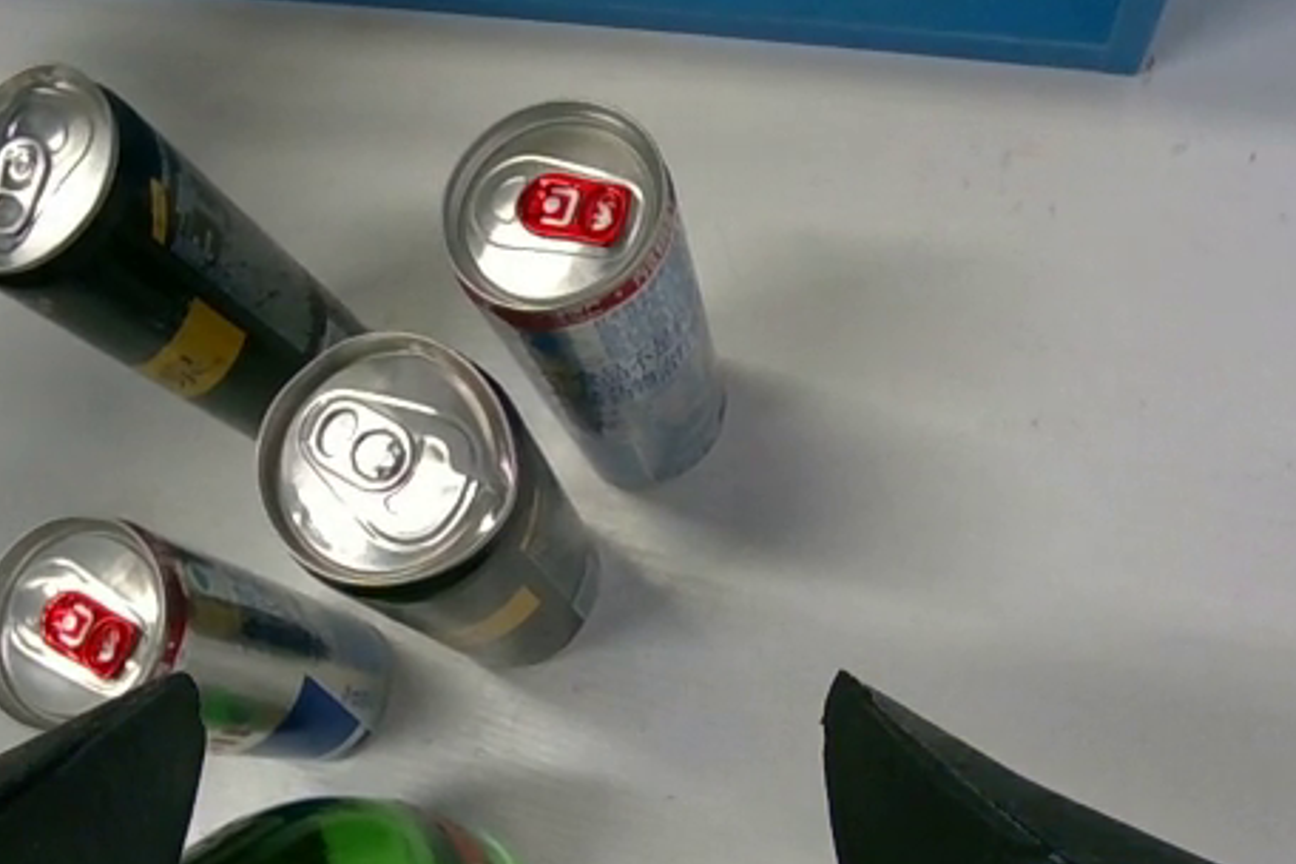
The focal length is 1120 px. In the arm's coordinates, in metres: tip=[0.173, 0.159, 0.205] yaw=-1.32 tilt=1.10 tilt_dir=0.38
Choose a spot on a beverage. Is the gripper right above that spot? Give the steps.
Beverage: pixel (396, 478)
Spot straight below the gripper: (709, 767)
Gap right in the picture ≈ -0.040 m
Gap up in the picture ≈ 0.052 m
Picture right, in the arm's axes = (cos(yaw), sin(yaw)) = (cos(-1.32), sin(-1.32)) = (0.248, -0.969)
Picture up, in the arm's axes = (-sin(yaw), cos(yaw)) = (0.969, 0.248)
Move = gap right × picture right + gap up × picture up = -0.040 × (0.248, -0.969) + 0.052 × (0.969, 0.248) = (0.040, 0.052) m
Target = tip + move = (0.173, 0.159) + (0.040, 0.052) = (0.213, 0.211) m
Distance to move = √(0.040² + 0.052²) = 0.066 m
Lined up (within 0.02 m)? 0.066 ≥ 0.02, so no
